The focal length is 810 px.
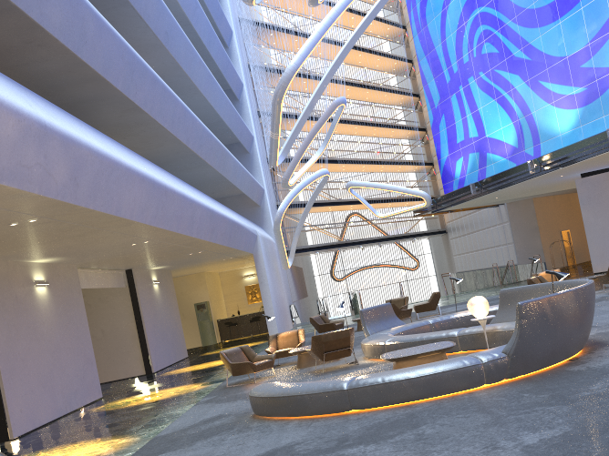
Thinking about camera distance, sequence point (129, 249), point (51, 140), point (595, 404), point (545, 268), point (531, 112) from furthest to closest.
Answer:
point (545, 268)
point (531, 112)
point (129, 249)
point (51, 140)
point (595, 404)

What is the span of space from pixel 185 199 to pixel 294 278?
28952 millimetres

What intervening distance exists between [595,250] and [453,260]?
27163 mm

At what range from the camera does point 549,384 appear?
9.37 meters

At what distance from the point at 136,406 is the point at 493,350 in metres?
9.08

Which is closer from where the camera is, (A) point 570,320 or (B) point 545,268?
(A) point 570,320

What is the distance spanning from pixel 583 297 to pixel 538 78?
21.8 m

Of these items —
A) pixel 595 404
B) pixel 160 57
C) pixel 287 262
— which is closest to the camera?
pixel 595 404

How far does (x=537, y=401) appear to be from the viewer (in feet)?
27.8

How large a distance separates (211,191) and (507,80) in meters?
13.5

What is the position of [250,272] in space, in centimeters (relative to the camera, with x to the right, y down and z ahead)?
(-285, 238, 4300)

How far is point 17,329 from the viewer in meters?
16.6

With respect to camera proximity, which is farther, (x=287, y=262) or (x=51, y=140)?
(x=287, y=262)

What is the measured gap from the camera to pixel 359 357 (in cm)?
1744

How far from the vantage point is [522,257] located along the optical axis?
4490 cm

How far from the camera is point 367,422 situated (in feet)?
30.7

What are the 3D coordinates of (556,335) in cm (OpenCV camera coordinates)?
(332, 141, 1040)

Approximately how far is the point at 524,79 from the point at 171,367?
17.6 meters

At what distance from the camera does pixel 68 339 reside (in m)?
19.2

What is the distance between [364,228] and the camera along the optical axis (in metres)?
50.6

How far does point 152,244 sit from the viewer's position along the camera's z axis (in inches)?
769

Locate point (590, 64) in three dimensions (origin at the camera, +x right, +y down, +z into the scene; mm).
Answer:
(9906, -5690, 27757)

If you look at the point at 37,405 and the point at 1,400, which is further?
the point at 37,405
